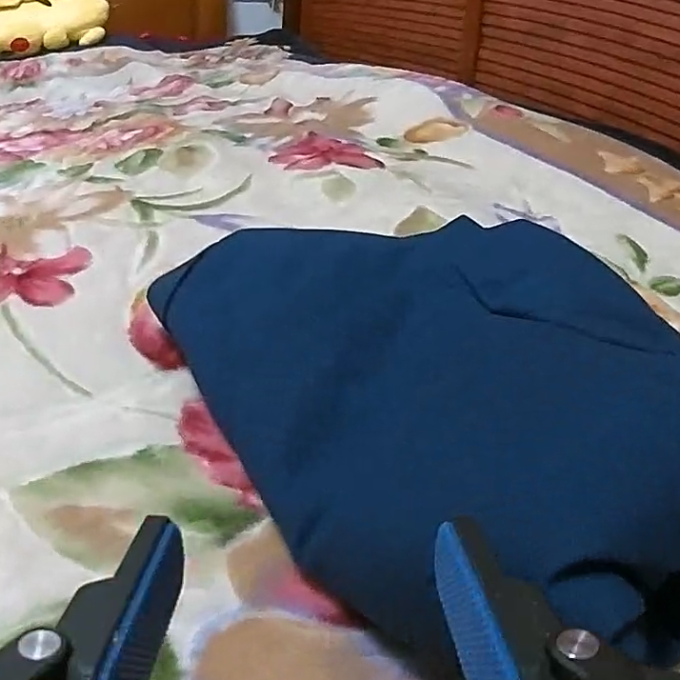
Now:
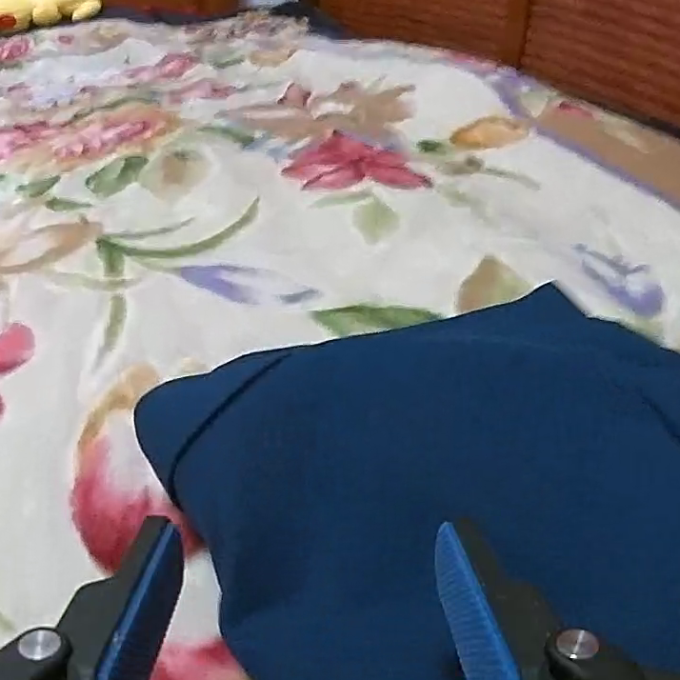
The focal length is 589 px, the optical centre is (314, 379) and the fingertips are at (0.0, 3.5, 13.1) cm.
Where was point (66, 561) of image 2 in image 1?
[127, 362]
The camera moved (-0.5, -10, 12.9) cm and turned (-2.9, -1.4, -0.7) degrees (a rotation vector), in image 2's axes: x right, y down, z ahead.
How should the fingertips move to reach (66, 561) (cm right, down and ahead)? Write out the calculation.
Same point in image 1: (127, 362)
Lens distortion: too large to triangulate
Depth by eye ≈ 20.7 cm
Right of the camera ≈ -9.7 cm
Down from the camera ≈ 7.1 cm
From the fingertips = (right, down, depth) − fingertips = (-9.7, 7.1, 20.7) − (0.0, 3.5, 13.1) = (-9.7, 3.6, 7.6) cm
Between the fingers? no
